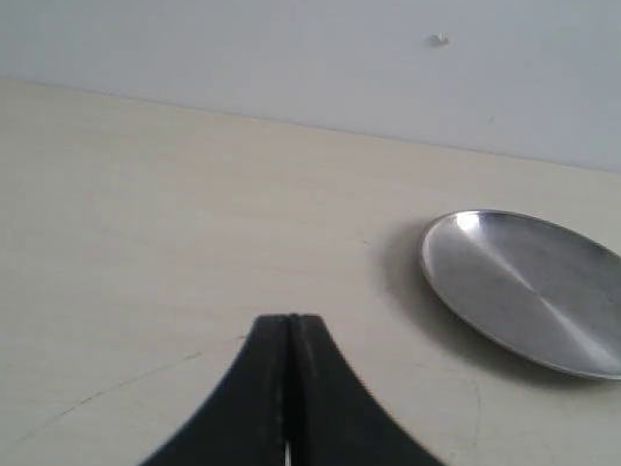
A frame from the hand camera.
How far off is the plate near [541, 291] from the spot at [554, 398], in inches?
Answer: Roughly 4.5 inches.
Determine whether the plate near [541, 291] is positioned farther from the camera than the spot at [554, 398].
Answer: yes
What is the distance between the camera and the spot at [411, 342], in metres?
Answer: It's about 0.417 metres away.
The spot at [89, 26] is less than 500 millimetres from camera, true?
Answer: no
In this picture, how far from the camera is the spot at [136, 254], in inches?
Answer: The spot at [136, 254] sits about 17.5 inches away.
